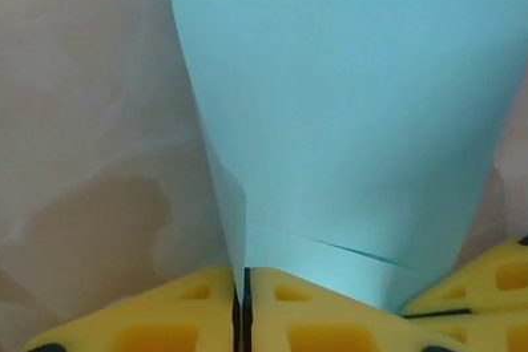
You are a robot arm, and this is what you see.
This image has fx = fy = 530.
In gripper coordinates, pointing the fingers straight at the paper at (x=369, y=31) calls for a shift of 0.03 m right and 0.04 m up.
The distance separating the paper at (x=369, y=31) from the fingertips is 0.06 m.
